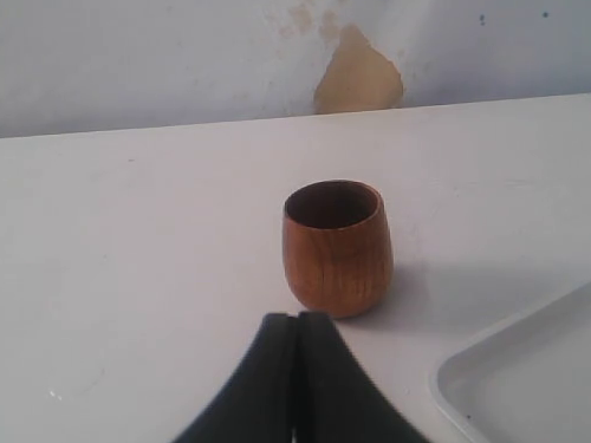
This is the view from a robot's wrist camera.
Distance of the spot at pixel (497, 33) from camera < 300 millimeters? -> No
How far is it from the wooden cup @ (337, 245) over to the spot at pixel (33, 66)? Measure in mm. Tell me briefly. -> 555 millimeters
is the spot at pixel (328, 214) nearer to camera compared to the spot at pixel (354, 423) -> No
